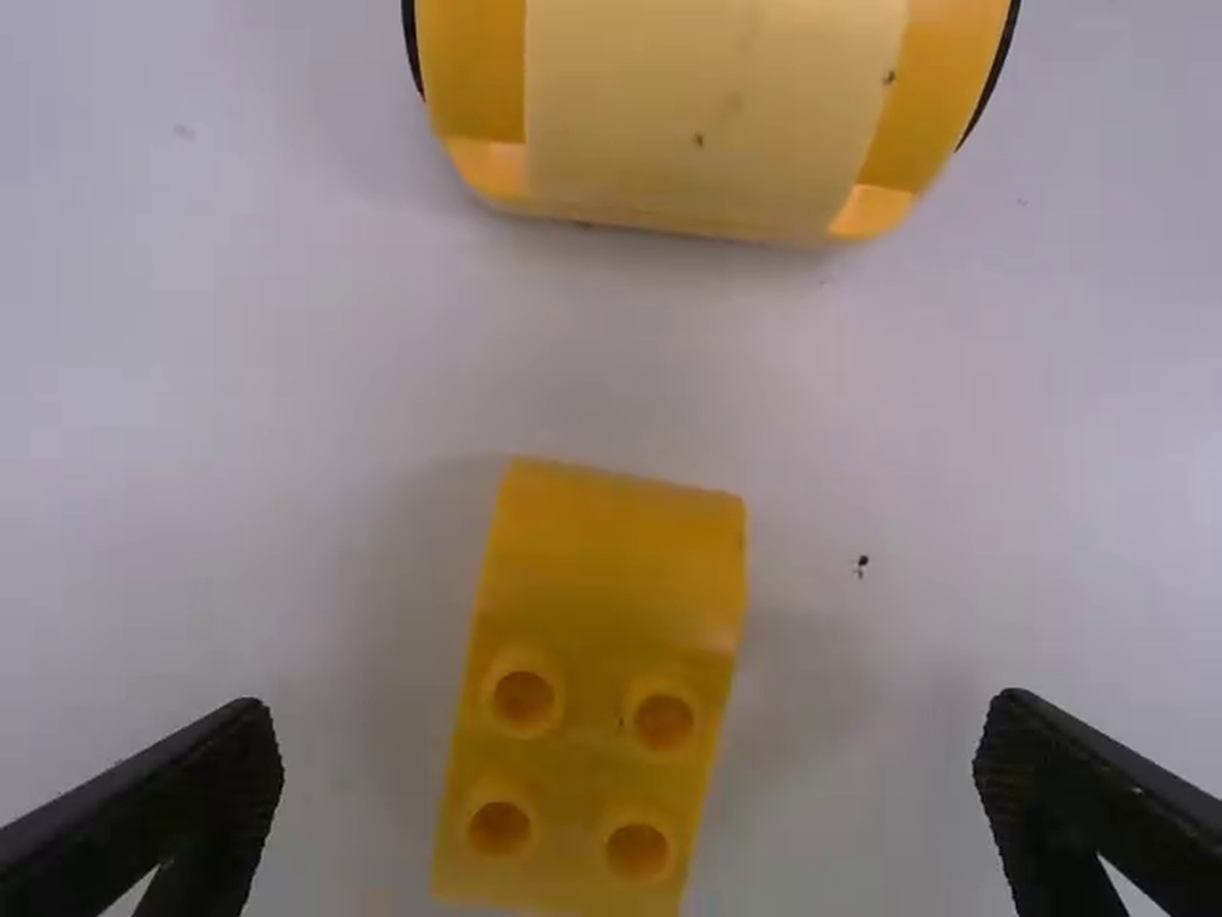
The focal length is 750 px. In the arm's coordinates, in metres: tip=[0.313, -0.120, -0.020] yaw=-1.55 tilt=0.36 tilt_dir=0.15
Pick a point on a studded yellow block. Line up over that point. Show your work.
Studded yellow block: pixel (602, 709)
Spot straight below the gripper: (631, 736)
Error right in the picture ≈ -0.003 m
Error up in the picture ≈ 0.007 m
Picture right, in the arm's axes = (cos(yaw), sin(yaw)) = (cos(-1.55), sin(-1.55)) = (0.021, -1.000)
Picture up, in the arm's axes = (-sin(yaw), cos(yaw)) = (1.000, 0.021)
Move = error right × picture right + error up × picture up = -0.003 × (0.021, -1.000) + 0.007 × (1.000, 0.021) = (0.007, 0.003) m
New position = tip + move = (0.313, -0.120) + (0.007, 0.003) = (0.320, -0.117) m
Length of the move = √(0.007² + 0.003²) = 0.008 m
Lined up already (within 0.02 m)? 0.008 < 0.02, so yes
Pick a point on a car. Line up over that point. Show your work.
Car: pixel (707, 115)
Spot straight below the gripper: (631, 736)
Error right in the picture ≈ 0.008 m
Error up in the picture ≈ 0.068 m
Picture right, in the arm's axes = (cos(yaw), sin(yaw)) = (cos(-1.55), sin(-1.55)) = (0.021, -1.000)
Picture up, in the arm's axes = (-sin(yaw), cos(yaw)) = (1.000, 0.021)
Move = error right × picture right + error up × picture up = 0.008 × (0.021, -1.000) + 0.068 × (1.000, 0.021) = (0.068, -0.007) m
New position = tip + move = (0.313, -0.120) + (0.068, -0.007) = (0.381, -0.127) m
Length of the move = √(0.068² + (-0.007)²) = 0.068 m
Lined up already (within 0.02 m)? 0.068 ≥ 0.02, so no
